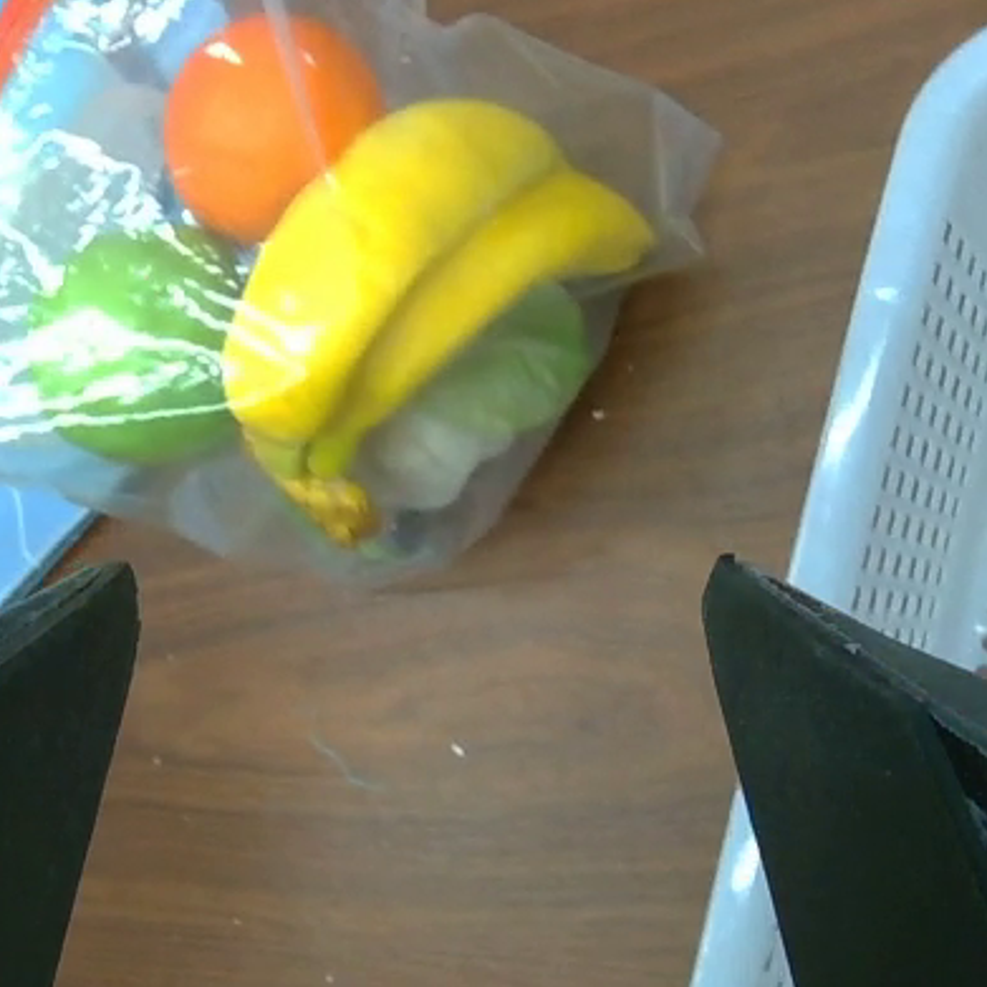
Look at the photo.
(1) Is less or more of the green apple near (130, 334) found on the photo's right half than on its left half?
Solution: Less
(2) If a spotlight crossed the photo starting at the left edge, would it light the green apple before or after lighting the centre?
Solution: Before
